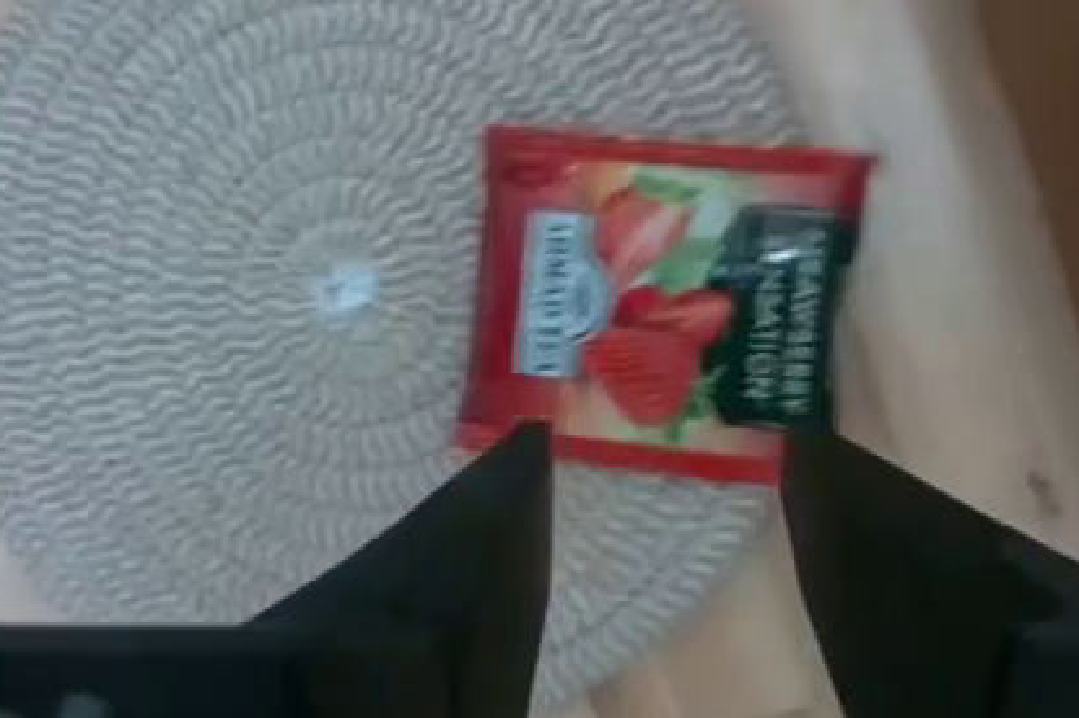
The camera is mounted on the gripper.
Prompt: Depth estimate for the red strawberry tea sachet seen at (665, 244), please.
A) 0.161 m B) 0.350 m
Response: A) 0.161 m

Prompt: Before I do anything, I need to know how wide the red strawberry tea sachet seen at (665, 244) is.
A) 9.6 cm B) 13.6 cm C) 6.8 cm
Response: C) 6.8 cm

